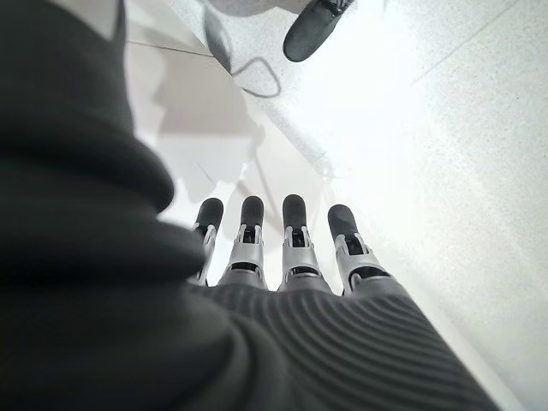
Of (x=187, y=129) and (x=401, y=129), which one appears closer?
(x=187, y=129)

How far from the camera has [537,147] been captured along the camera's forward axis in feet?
1.647

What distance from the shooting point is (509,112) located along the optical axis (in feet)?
1.587

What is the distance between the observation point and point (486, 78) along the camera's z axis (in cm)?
46.6

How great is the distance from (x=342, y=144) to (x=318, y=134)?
5.6 cm

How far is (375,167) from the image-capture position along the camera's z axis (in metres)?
0.574

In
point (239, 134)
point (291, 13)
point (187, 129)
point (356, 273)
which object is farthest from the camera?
point (291, 13)

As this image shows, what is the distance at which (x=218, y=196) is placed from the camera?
7.93 inches

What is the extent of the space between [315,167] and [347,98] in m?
0.157

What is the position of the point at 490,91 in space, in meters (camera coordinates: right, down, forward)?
(0.450, -0.222, 0.475)

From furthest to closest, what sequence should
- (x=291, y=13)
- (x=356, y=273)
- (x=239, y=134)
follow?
(x=291, y=13) > (x=239, y=134) > (x=356, y=273)

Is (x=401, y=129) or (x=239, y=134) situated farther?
(x=401, y=129)

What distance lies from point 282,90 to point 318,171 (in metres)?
0.196

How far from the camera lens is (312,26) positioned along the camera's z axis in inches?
17.61

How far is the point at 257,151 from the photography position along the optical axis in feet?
1.112

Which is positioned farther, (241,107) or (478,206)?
(478,206)

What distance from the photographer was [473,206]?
0.578m

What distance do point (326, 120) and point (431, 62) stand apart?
20.7 centimetres

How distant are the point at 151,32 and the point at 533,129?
704mm

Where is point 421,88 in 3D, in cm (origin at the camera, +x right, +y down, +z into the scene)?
(32.8, -23.2, 49.3)

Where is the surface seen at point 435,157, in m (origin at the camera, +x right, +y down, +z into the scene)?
(0.390, -0.109, 0.544)

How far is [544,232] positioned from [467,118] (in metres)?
0.351

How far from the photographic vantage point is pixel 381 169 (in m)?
0.575
